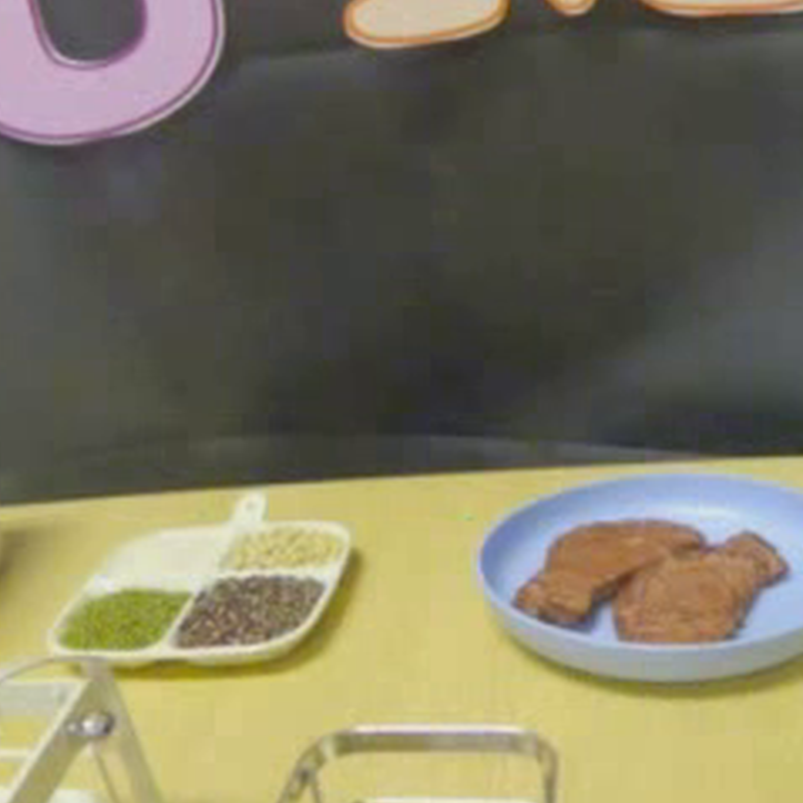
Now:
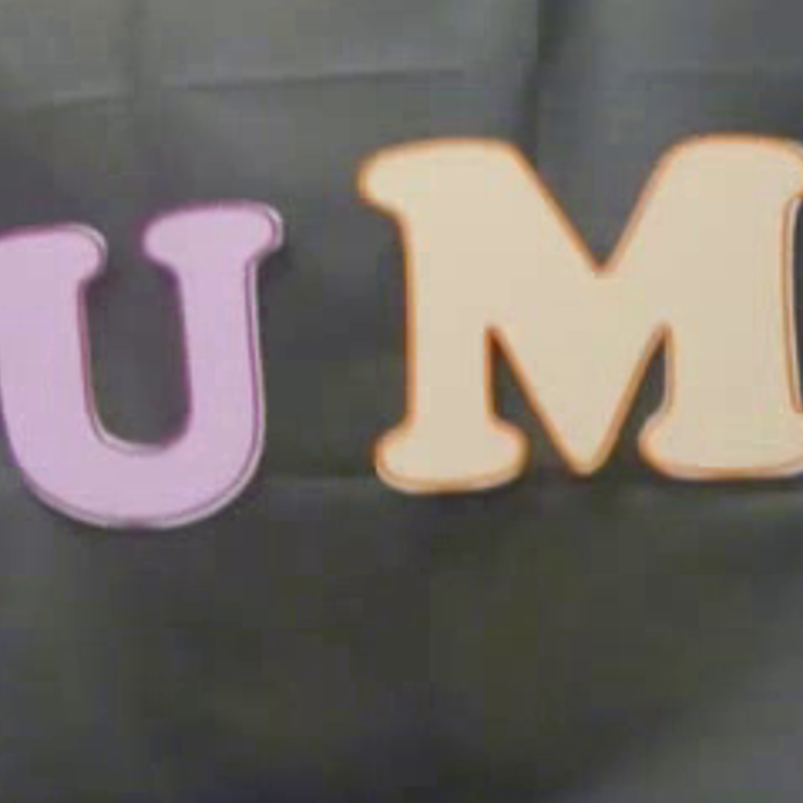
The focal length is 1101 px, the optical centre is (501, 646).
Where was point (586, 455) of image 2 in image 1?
out of view
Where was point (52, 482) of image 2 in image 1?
[9, 114]
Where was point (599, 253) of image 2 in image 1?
out of view
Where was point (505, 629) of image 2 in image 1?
[507, 194]
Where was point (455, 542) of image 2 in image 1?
[442, 113]
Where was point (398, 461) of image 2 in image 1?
[369, 21]
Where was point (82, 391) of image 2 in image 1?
[31, 21]
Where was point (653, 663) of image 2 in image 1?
[672, 218]
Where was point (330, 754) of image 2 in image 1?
[334, 350]
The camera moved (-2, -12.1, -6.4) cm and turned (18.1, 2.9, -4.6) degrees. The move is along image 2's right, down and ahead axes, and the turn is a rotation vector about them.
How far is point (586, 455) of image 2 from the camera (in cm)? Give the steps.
Same point in image 1: out of view, so can't triangulate
Depth by eye ≈ 88.6 cm
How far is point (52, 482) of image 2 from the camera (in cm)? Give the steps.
Same point in image 1: (9, 114)
Lens distortion: too large to triangulate
Depth by eye ≈ 94.4 cm
